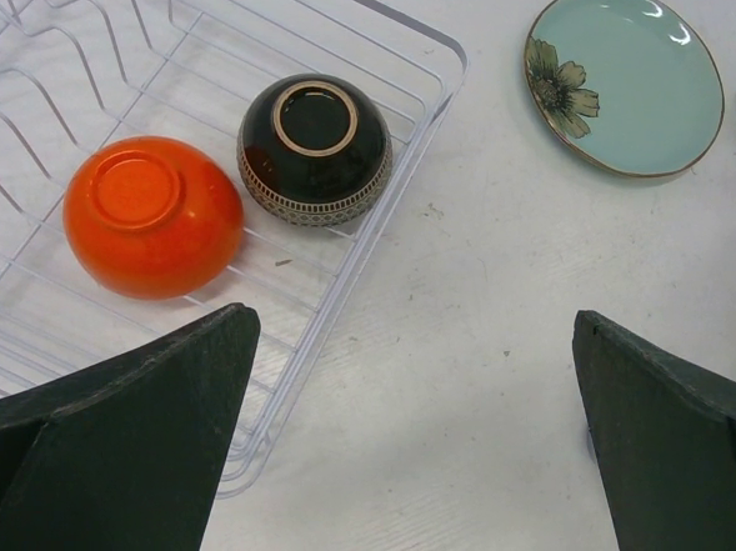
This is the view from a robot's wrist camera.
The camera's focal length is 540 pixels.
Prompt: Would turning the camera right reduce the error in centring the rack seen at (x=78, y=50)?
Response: No.

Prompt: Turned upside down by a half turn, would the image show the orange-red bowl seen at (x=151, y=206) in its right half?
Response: Yes.

